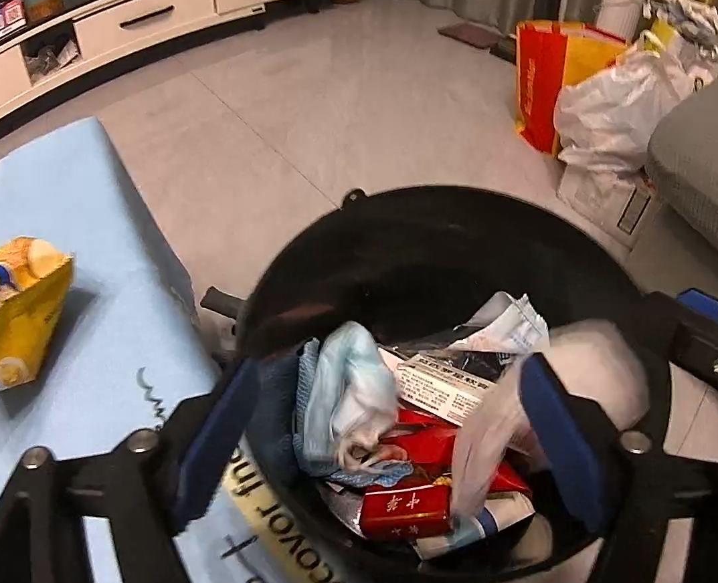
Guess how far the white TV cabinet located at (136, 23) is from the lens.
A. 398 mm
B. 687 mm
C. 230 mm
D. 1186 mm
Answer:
D.
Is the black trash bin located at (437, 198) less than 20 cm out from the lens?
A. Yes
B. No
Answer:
B.
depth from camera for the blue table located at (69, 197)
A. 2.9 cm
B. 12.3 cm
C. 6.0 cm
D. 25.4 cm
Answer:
D.
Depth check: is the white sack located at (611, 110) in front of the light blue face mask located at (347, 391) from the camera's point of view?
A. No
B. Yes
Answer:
A.
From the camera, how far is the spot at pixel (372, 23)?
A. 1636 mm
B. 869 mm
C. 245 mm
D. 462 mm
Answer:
A.
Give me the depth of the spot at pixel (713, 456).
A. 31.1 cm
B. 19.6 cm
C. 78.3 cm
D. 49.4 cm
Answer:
D.
